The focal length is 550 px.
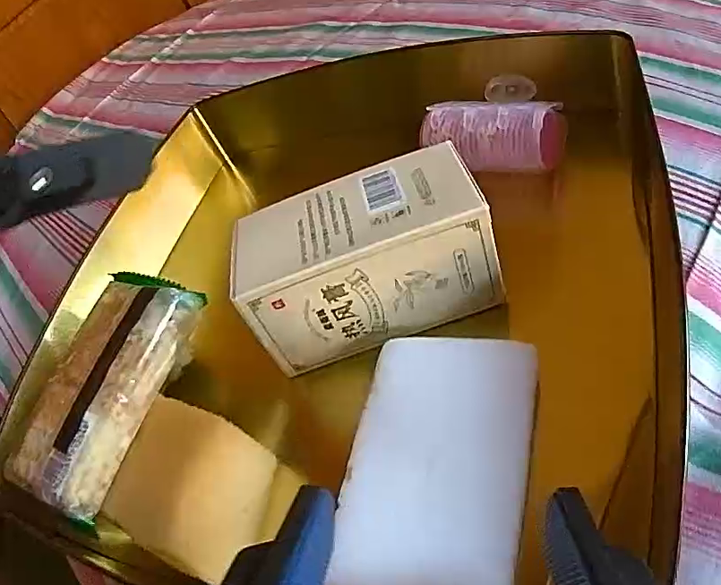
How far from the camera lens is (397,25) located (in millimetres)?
432

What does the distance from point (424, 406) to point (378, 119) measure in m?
0.205

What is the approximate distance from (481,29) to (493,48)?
137 millimetres

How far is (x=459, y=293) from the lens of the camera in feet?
0.685

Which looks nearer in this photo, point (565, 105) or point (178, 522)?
point (178, 522)

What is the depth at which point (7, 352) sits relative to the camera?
1.169ft

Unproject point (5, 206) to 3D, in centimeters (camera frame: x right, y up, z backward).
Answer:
(-8.8, 2.3, -11.5)

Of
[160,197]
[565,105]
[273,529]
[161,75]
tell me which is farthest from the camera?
[161,75]

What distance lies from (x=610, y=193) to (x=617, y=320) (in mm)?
71

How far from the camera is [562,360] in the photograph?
0.195 metres

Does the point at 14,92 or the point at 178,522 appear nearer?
the point at 178,522

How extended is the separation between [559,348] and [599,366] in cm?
1.7

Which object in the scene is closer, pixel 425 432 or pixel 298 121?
pixel 425 432

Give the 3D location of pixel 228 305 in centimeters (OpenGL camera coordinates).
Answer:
(-6.8, -0.6, -28.1)

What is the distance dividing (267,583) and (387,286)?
0.133m

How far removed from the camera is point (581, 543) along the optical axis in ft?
0.276

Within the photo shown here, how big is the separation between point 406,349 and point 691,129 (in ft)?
0.643

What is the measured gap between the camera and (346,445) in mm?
206

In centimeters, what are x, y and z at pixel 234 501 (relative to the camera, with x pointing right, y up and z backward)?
(-4.6, -7.2, -18.0)

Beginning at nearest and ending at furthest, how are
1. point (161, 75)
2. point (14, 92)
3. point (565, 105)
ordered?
point (565, 105)
point (161, 75)
point (14, 92)

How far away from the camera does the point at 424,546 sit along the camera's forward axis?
5.63 inches

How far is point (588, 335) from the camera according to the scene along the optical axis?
7.74 inches

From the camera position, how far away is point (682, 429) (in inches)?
4.49
